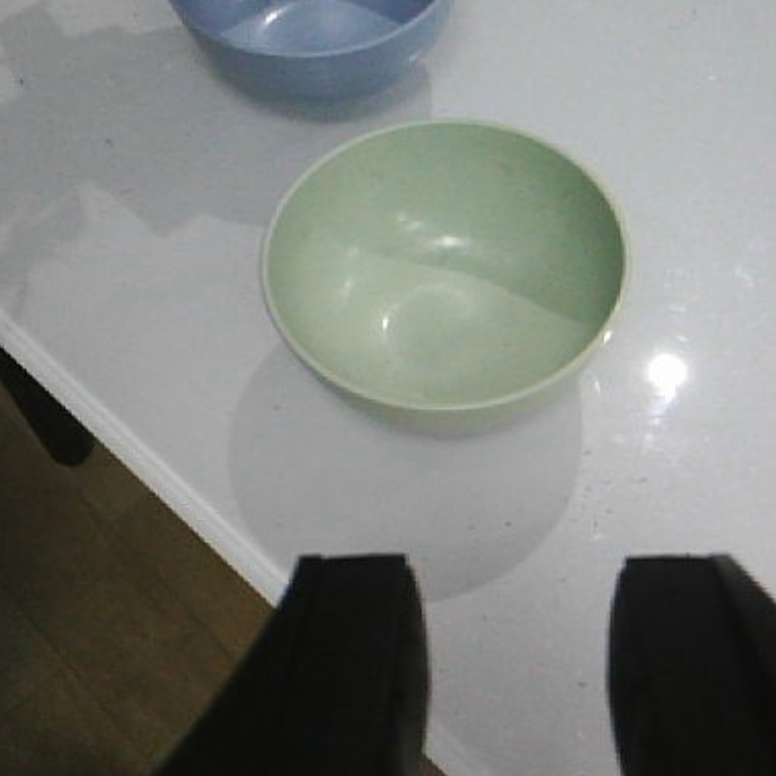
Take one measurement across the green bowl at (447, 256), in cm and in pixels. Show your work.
Physical size ≈ 12.7 cm
Opposite edges: (269, 232), (616, 302)
Size in pixels = √((616 - 269)² + (302 - 232)²) = 354 px
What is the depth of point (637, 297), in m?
0.43
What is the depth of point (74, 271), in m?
0.43
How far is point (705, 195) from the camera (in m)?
0.46
